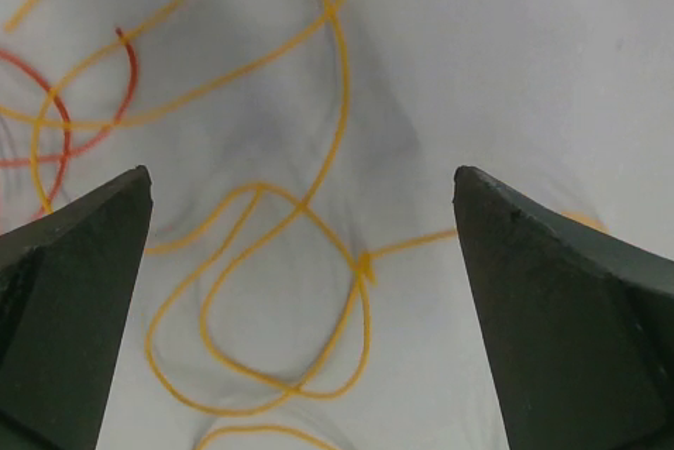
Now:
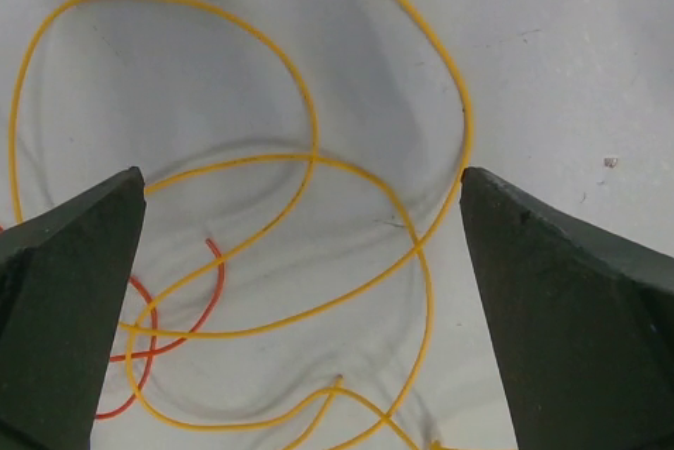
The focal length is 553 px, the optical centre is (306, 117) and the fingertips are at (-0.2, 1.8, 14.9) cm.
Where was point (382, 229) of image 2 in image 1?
out of view
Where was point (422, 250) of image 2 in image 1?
[335, 16]
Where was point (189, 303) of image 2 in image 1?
[106, 103]
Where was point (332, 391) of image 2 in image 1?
[248, 185]
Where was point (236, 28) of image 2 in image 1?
out of view
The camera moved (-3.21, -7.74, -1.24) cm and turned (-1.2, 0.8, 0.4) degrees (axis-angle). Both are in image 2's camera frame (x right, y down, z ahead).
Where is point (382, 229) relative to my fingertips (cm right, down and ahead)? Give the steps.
In image 1: out of view, so can't triangulate
Depth by eye ≈ 18.6 cm
Right of the camera = (x - centre x) · depth / focal length = (382 - 306) · 18.6 / 553 = 2.6 cm
Down from the camera = (y - centre y) · depth / focal length = (229 - 117) · 18.6 / 553 = 3.8 cm
Offset = (right, down, depth) - fingertips = (2.6, 3.8, 18.6) - (-0.2, 1.8, 14.9) = (2.8, 2.0, 3.7) cm
Is that point where the fingertips would close? no
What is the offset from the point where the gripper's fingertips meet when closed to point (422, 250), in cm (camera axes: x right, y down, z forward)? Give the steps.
In image 1: (335, 16)
Lens distortion: small
Without the rotation = (335, 16) rotated by (1.2, -0.8, -0.4) degrees = (327, 4)
Parallax in y = 4 - 250 = -246 px
Pixels from centre = 4 - 117 = -113 px
Depth = (focal length · move down - pixels from centre · move ahead) / parallax = (553 · (-7.74) - (-113) · (-1.24)) / (-246) = (-4280.22 - 140.12) / (-246) = -4420.34 / (-246) = 18.0 cm
Right of the camera = (x - centre x) · depth / focal length = (422 - 306) · 18.0 / 553 = 3.8 cm
Down from the camera = (y - centre y) · depth / focal length = (250 - 117) · 18.0 / 553 = 4.3 cm
Offset = (right, down, depth) - fingertips = (3.8, 4.3, 18.0) - (-0.2, 1.8, 14.9) = (4.0, 2.5, 3.1) cm
Is that point where the fingertips would close? no
